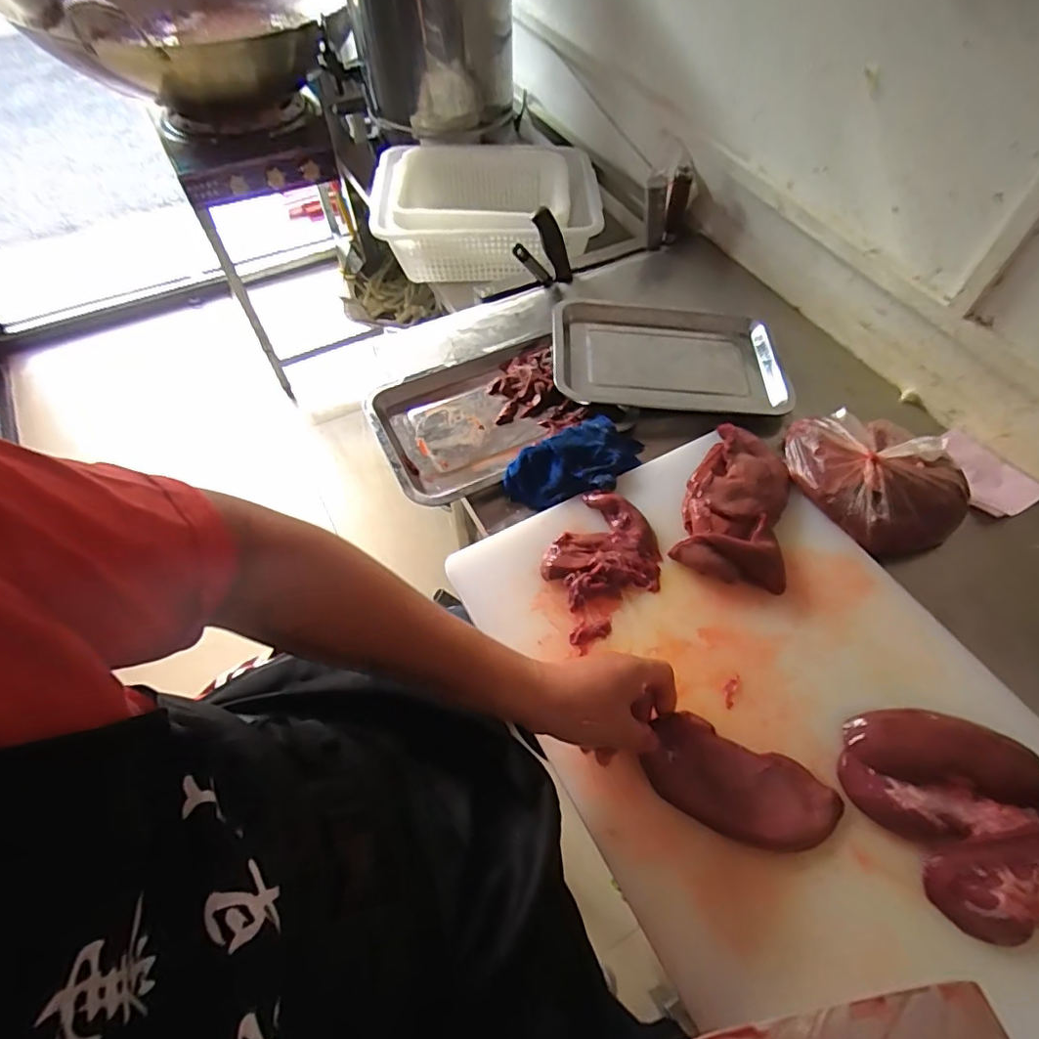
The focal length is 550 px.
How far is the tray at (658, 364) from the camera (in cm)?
73.7
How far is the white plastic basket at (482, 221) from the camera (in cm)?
97.3
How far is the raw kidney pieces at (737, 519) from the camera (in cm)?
59.4
